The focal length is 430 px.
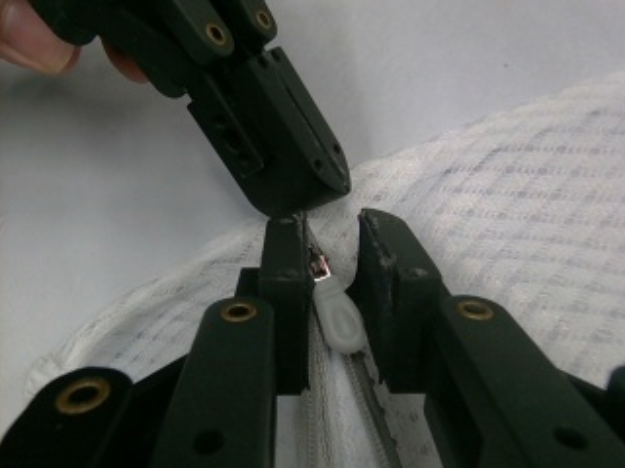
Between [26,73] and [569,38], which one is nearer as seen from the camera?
[569,38]

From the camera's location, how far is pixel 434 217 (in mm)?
112

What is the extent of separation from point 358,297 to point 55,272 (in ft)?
0.349

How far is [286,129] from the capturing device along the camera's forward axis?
0.095m

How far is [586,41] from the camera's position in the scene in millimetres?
129

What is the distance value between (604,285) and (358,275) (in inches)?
2.18

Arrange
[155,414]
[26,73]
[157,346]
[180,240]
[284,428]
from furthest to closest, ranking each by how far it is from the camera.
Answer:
1. [26,73]
2. [180,240]
3. [157,346]
4. [284,428]
5. [155,414]

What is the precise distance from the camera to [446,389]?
2.58 inches

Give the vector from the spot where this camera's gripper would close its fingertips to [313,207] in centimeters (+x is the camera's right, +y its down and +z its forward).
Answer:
(-0.7, -1.2, -1.6)

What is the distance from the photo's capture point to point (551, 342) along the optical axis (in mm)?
92

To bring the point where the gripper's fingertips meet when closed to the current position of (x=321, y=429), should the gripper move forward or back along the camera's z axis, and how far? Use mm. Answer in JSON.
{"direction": "back", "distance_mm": 28}

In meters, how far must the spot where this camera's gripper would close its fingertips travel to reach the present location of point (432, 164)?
0.037

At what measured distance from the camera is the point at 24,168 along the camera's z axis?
167mm

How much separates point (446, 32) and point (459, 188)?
2.57 inches

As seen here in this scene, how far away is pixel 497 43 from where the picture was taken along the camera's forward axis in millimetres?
137

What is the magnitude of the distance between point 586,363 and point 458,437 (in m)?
0.045

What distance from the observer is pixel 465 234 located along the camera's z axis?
0.352 ft

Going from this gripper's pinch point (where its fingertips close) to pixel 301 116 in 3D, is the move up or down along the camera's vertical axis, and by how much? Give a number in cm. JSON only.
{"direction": "up", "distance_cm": 3.4}

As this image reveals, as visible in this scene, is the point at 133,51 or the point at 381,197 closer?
the point at 133,51

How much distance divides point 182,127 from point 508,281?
4.73 inches

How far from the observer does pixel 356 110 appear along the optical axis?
0.139 m

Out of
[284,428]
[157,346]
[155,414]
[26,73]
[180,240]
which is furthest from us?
[26,73]

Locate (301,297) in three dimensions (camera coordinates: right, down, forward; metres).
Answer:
(-0.002, 0.011, 0.072)

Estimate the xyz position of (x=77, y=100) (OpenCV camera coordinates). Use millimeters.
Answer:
(-100, -57, 178)

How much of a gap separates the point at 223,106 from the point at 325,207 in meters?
0.036

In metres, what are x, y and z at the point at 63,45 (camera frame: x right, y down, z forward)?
(-0.055, -0.042, 0.093)

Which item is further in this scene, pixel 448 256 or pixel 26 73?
pixel 26 73
